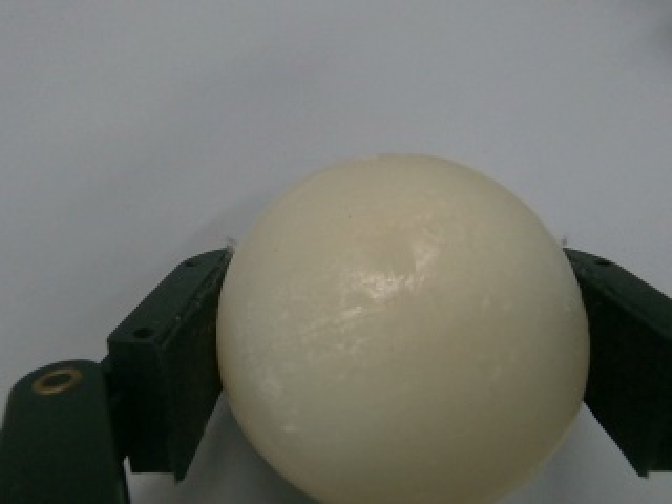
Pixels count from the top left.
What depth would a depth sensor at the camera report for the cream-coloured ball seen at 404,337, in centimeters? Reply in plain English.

Roughly 6.6 centimetres from the viewpoint.

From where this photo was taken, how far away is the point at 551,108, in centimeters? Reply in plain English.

I'd say 13.9 centimetres.

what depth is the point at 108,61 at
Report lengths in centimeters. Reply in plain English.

Roughly 13.9 centimetres from the viewpoint.

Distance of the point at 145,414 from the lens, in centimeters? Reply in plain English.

It's roughly 6.8 centimetres from the lens.

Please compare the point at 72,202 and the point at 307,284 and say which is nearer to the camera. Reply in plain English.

The point at 307,284, I think.

